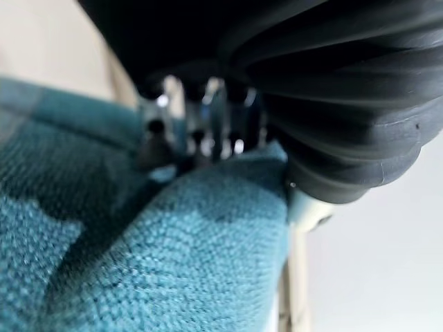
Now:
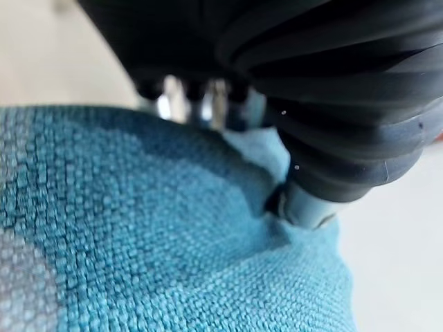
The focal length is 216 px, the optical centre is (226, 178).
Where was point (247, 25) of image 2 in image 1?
on the gripper
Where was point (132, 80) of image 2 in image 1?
on the gripper
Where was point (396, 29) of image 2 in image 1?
on the gripper
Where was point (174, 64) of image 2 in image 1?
on the gripper
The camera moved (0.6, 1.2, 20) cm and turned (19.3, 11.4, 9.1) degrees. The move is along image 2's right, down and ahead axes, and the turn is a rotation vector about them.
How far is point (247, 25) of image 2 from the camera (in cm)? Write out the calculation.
In image 1: it moves with the camera, so can't triangulate
Depth by eye ~ 5.3 cm
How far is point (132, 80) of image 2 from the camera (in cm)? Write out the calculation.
In image 1: it moves with the camera, so can't triangulate
Depth by eye ~ 9.3 cm
